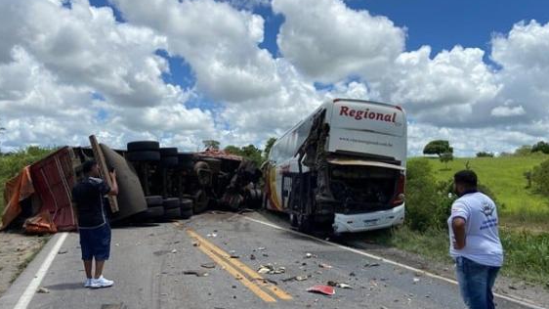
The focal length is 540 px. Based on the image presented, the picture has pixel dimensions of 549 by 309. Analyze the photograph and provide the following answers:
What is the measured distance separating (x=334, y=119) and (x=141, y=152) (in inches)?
262

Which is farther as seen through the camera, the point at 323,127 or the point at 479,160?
the point at 479,160

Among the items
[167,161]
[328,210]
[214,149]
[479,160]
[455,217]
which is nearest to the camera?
[455,217]

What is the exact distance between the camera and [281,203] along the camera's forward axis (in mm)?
17474

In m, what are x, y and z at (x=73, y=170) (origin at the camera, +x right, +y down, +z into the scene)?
(-5.30, 0.43, 14.32)

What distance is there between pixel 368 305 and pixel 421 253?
17.4 feet

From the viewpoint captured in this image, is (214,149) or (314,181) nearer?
(314,181)

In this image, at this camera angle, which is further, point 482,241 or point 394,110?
point 394,110

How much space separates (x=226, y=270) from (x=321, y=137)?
5512 mm

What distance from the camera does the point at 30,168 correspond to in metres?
15.4

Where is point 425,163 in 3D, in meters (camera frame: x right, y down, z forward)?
(4.63, 0.28, 16.67)

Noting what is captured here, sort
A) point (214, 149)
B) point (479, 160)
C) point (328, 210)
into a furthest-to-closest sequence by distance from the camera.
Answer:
point (479, 160) → point (214, 149) → point (328, 210)

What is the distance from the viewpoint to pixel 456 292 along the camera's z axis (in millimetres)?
7463

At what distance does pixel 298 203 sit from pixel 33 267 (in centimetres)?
747

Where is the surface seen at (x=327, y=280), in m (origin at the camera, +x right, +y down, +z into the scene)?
(0.79, 1.87, 8.09)

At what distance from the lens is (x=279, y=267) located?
9021 mm

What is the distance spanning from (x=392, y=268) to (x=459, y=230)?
5.00m

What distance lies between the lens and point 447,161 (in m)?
66.5

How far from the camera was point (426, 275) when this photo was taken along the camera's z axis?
29.1 feet

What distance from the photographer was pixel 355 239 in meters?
13.9

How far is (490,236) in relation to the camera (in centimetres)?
475

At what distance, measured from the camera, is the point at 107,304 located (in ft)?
21.0

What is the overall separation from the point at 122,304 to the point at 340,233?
24.7ft
